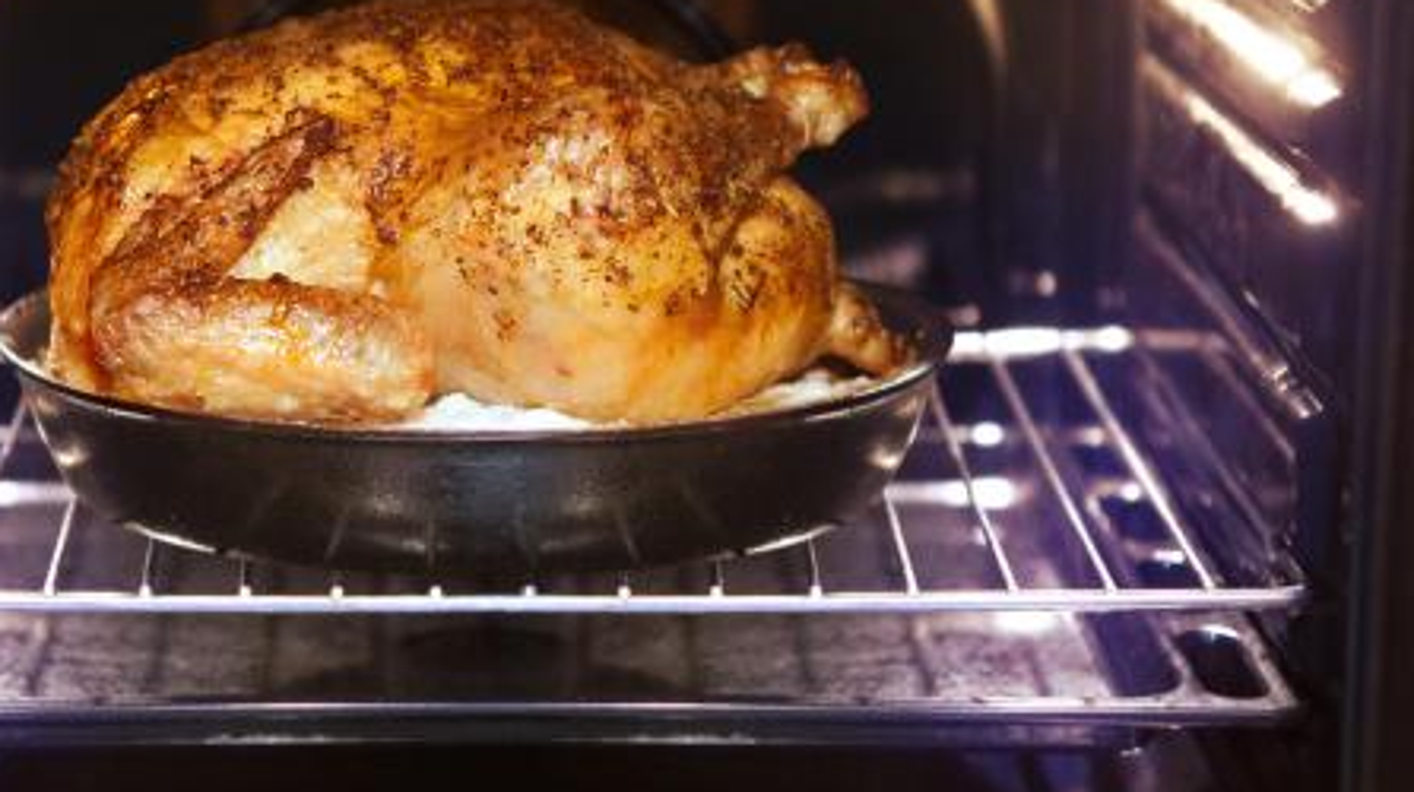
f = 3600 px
Q: Find the depth of the round metal pan seen at [483, 476]. I need it in inches.
A: 40.7 in, roughly.
